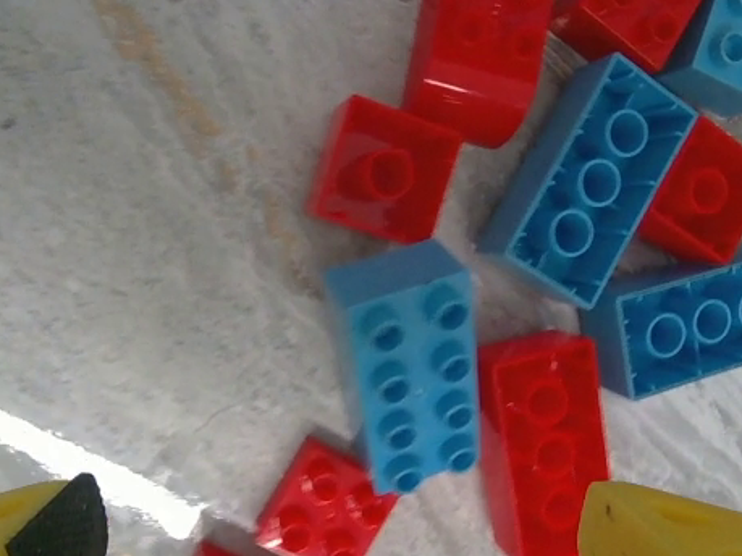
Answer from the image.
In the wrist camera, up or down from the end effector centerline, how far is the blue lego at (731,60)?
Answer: Roughly 0.051 m up.
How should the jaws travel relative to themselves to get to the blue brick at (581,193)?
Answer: Should be 0.067 m to the right, 0.019 m up and 0.098 m forward.
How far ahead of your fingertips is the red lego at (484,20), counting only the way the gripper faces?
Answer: Something like 0.111 m.
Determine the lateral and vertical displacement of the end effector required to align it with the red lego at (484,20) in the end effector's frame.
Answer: The in-plane displacement from the gripper axis to the red lego at (484,20) amounts to 0.039 m to the right and 0.062 m up.
